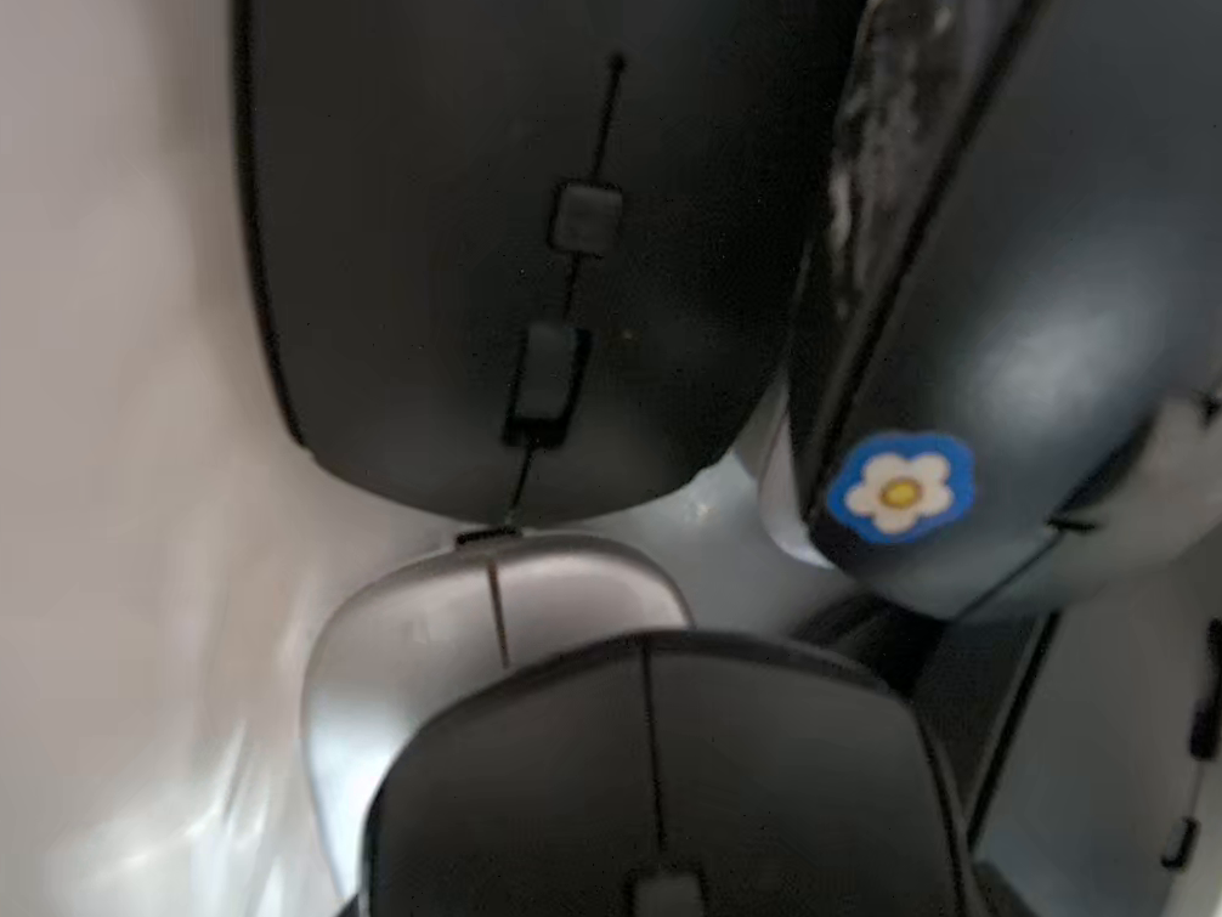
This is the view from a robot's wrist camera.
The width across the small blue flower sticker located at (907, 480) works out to 1.3cm.
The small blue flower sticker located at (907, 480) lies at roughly 7.3cm from the camera.
